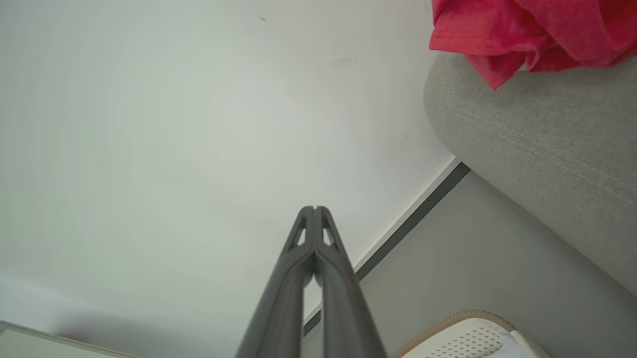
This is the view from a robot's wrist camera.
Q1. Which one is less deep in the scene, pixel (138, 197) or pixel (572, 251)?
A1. pixel (572, 251)

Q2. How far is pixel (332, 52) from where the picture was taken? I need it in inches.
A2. 18.6

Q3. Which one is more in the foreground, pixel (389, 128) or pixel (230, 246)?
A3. pixel (389, 128)

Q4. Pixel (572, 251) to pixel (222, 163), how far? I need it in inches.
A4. 27.8

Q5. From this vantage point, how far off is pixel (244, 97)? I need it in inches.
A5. 19.8

